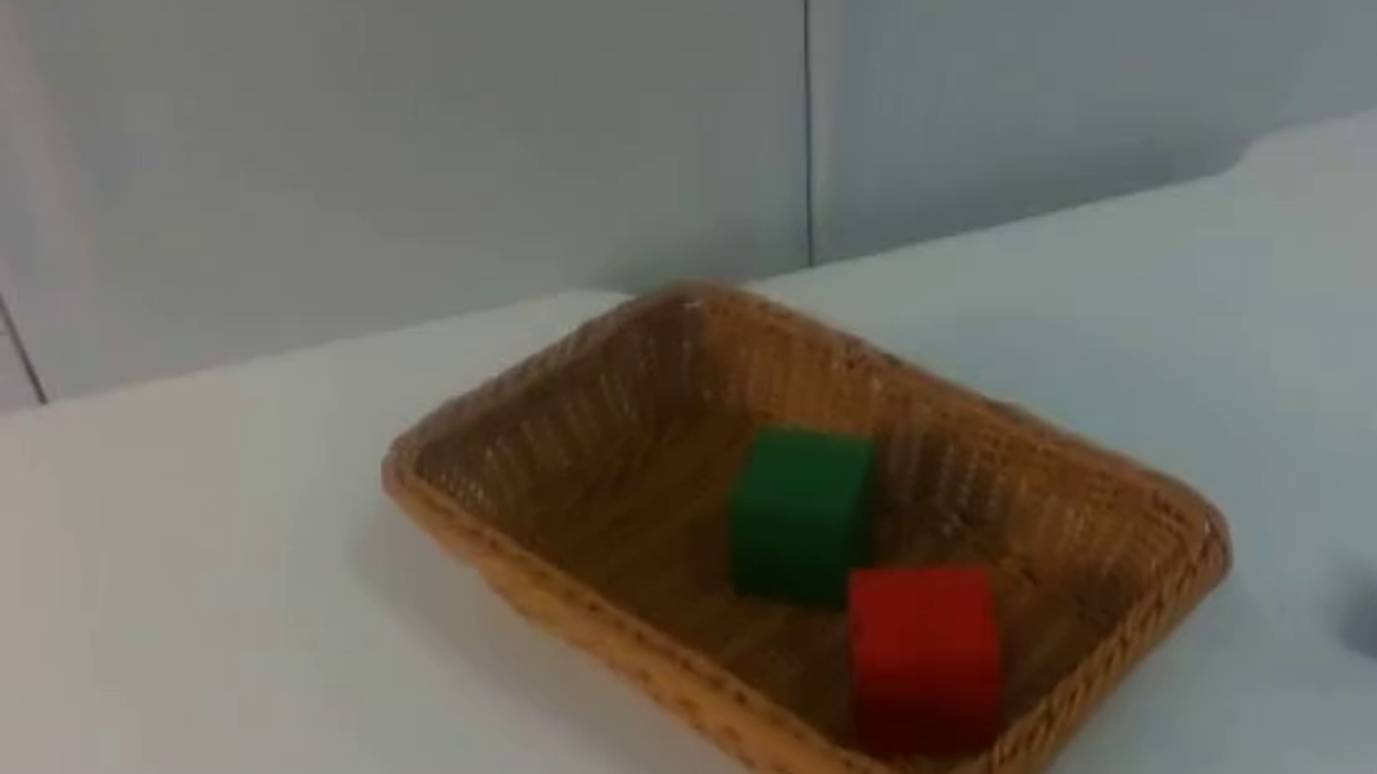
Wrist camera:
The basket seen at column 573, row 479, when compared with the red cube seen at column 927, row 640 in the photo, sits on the left.
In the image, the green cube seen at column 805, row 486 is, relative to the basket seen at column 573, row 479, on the right.
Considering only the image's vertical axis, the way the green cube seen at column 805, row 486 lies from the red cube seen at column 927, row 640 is up.
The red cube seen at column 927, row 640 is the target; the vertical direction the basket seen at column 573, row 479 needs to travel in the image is down.
